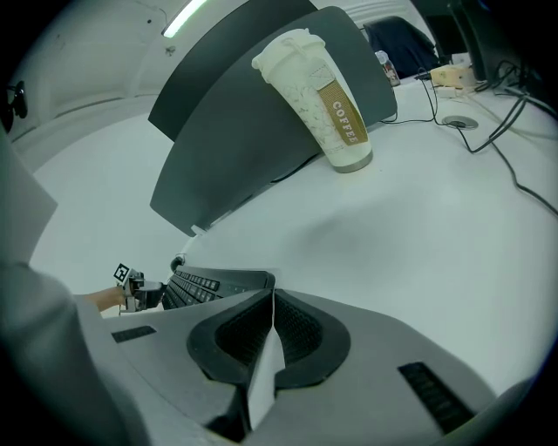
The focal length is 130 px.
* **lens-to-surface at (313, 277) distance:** 0.12 meters
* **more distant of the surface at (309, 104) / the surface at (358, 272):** the surface at (309, 104)
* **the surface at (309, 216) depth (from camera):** 0.17 meters
